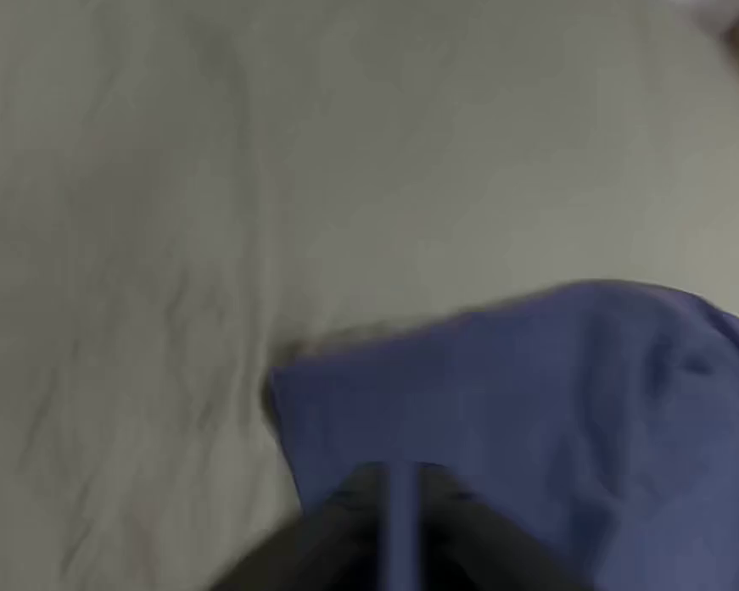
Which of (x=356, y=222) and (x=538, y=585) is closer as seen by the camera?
(x=538, y=585)

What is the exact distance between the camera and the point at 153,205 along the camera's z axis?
8.60 inches

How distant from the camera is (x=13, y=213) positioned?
0.20m

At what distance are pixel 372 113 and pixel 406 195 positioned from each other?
63 mm

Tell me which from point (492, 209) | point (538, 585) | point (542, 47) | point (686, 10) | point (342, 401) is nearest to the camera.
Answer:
point (538, 585)

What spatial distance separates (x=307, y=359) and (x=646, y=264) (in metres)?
0.24

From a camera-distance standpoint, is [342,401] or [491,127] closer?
[342,401]

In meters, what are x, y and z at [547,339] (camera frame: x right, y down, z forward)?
(0.094, 0.024, 0.244)

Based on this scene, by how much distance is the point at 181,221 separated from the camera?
0.22 meters

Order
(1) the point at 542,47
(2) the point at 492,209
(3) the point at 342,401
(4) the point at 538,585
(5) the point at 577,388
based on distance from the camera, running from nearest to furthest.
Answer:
(4) the point at 538,585 < (3) the point at 342,401 < (5) the point at 577,388 < (2) the point at 492,209 < (1) the point at 542,47

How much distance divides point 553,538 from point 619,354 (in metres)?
0.11

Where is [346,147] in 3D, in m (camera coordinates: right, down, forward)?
(-0.014, -0.083, 0.264)

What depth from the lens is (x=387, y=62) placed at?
30.6 cm

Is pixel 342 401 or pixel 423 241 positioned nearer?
pixel 342 401

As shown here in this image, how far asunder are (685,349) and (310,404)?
0.800 feet

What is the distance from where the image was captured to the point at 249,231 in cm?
22.7

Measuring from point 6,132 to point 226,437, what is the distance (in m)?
0.21

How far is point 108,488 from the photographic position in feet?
0.54

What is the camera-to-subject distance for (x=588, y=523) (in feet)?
0.68

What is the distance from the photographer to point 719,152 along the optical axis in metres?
0.41

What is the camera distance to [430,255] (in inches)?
9.82

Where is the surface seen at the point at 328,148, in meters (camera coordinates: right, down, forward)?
(-0.023, -0.082, 0.261)

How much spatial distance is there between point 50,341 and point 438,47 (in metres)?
0.32
